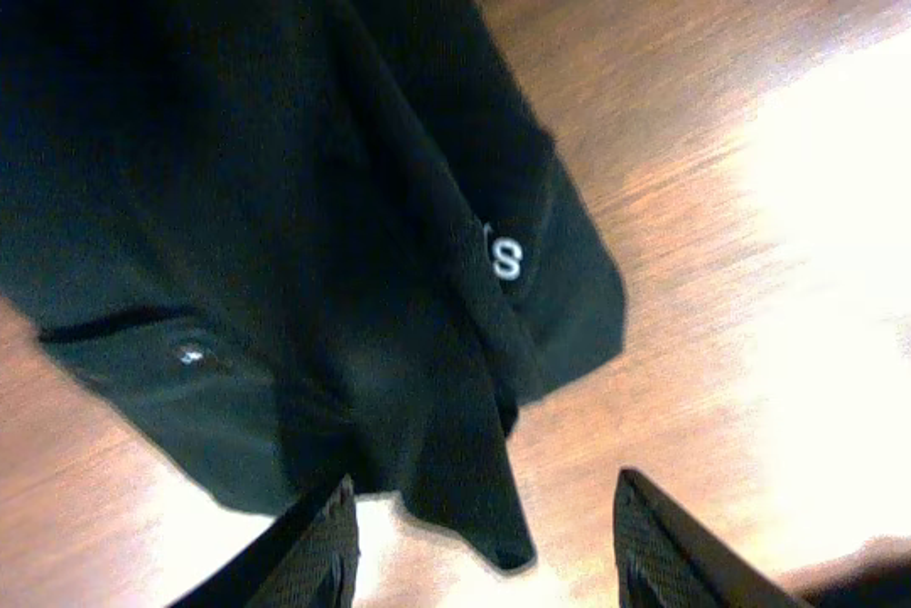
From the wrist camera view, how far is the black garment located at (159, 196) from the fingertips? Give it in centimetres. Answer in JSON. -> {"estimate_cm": 11.5}
